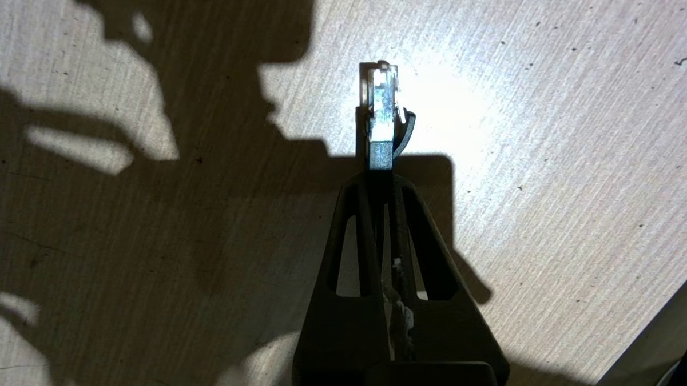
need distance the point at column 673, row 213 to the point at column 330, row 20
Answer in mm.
142 millimeters.
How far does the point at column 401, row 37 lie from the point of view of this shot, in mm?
114 millimeters.
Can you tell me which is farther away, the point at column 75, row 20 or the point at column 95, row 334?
The point at column 95, row 334.
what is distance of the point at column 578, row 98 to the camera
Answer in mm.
121 millimeters.
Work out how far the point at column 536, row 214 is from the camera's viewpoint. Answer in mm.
136 millimeters.
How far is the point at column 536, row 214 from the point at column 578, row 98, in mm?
42 millimeters.
